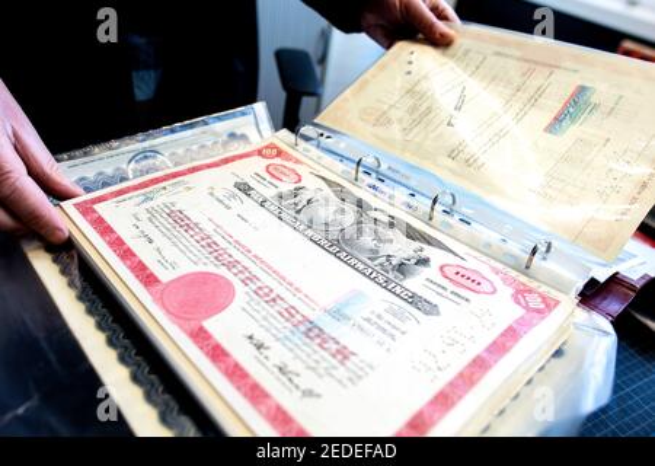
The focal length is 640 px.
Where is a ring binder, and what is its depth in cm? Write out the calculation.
Location: (447, 197)
Edge pixels: (290, 133), (584, 278)
Size in the image = √((584 - 290)² + (278 - 133)²) = 328 px
Real size ≈ 24.8 cm
Distance = focal length × real size / size in the image = 640 × 24.8 / 328 = 48.4 cm
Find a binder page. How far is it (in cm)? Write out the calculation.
Location: (320, 299)
Edge pixels: (63, 207), (530, 373)
Size in the image = √((530 - 63)² + (373 - 207)²) = 496 px
Real size ≈ 30.3 cm
Distance = focal length × real size / size in the image = 640 × 30.3 / 496 = 39.1 cm
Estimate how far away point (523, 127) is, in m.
0.50
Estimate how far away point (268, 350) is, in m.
0.35
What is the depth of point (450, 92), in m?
0.54
